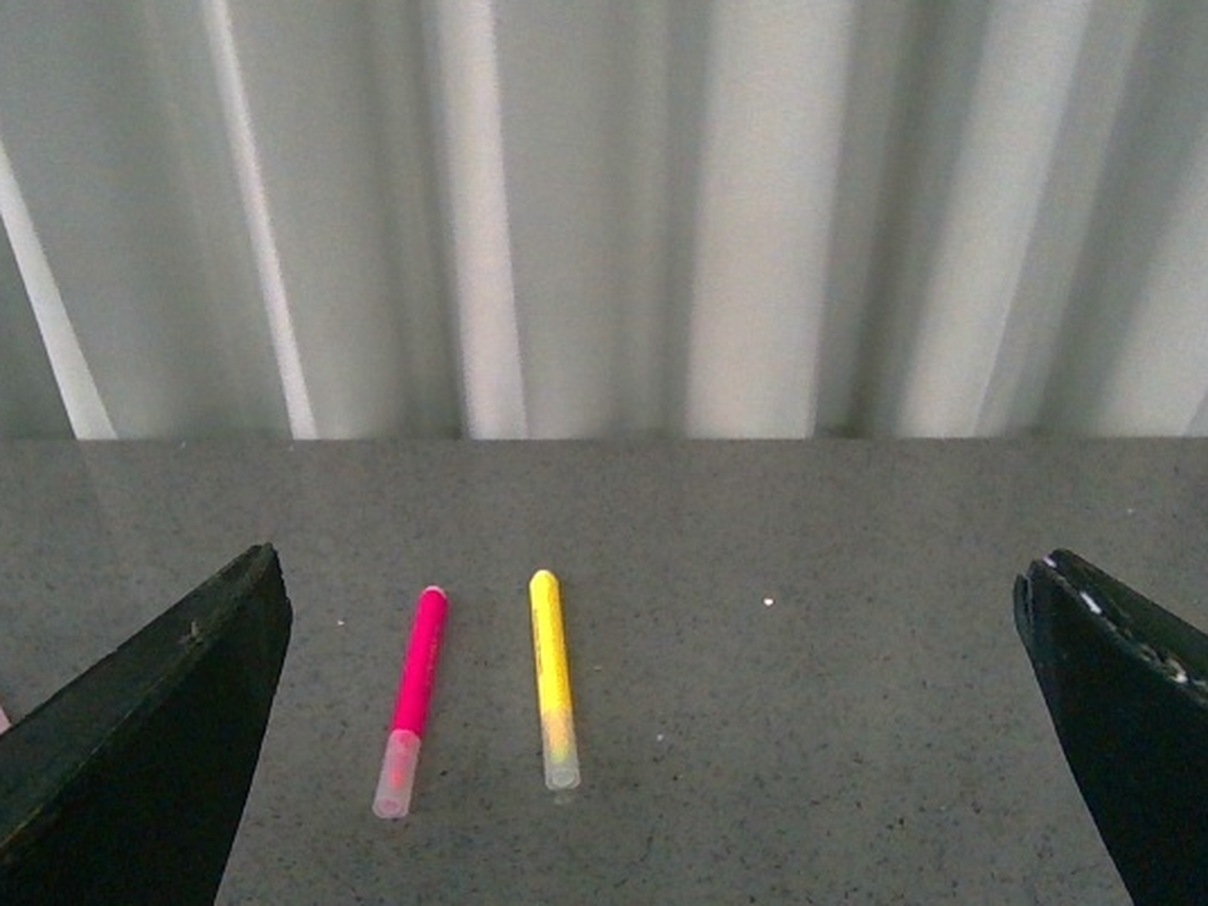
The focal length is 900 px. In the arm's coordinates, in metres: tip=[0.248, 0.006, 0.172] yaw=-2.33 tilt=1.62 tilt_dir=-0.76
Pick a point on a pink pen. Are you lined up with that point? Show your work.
Pink pen: pixel (413, 690)
Spot straight below the gripper: below the image
Offset right in the image ~ -0.092 m
Offset up in the image ~ 0.239 m
Image right, in the arm's axes = (cos(yaw), sin(yaw)) = (cos(-2.33), sin(-2.33)) = (-0.688, -0.725)
Image up, in the arm's axes = (-sin(yaw), cos(yaw)) = (0.725, -0.688)
Move = offset right * image right + offset up * image up = -0.092 * (-0.688, -0.725) + 0.239 * (0.725, -0.688) = (0.237, -0.098) m
Target = tip + move = (0.248, 0.006) + (0.237, -0.098) = (0.485, -0.092) m
Distance to move = sqrt(0.237**2 + (-0.098)**2) = 0.256 m
Lined up (within 0.02 m)? 0.256 >= 0.02, so no
